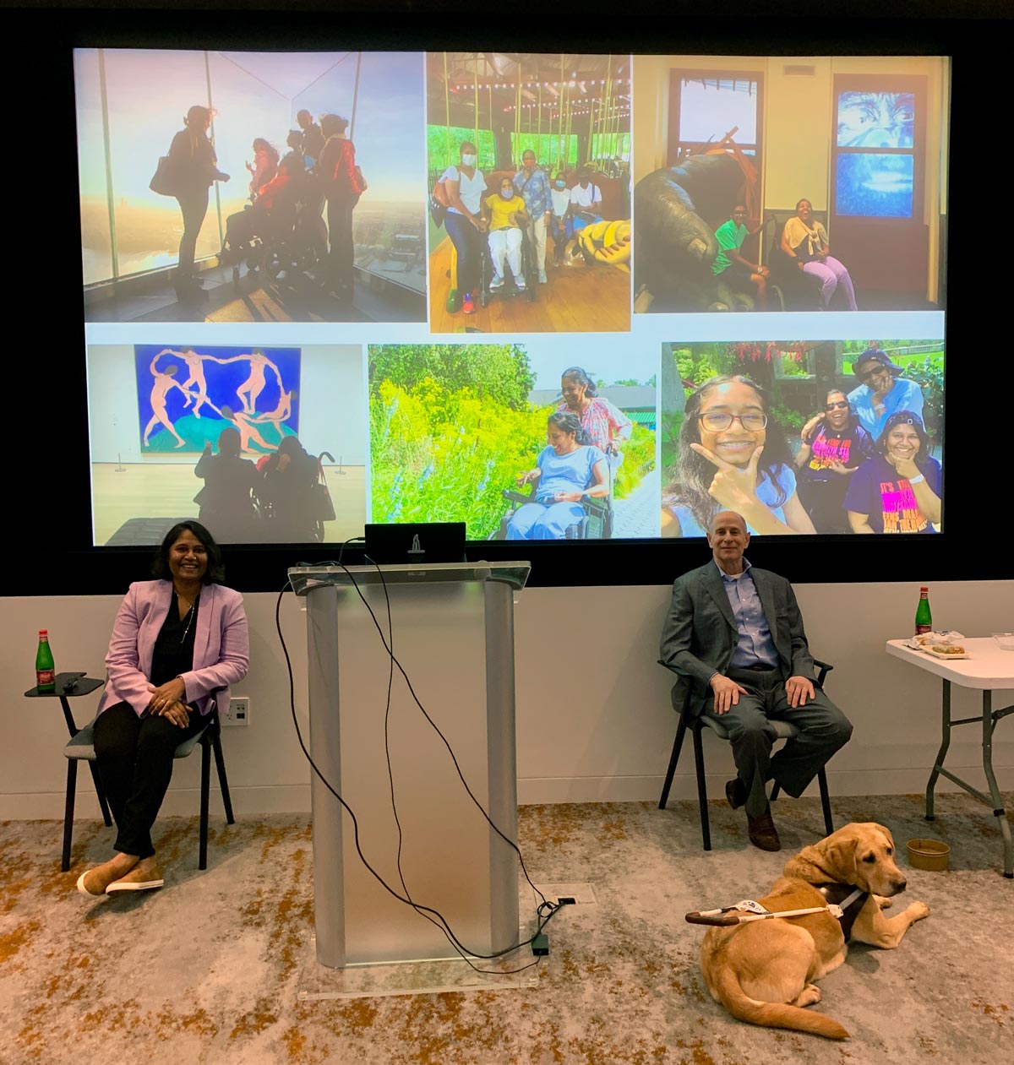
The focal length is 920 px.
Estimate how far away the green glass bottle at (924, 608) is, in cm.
379.1
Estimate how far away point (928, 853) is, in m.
3.18
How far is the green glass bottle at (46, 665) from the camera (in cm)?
353.7
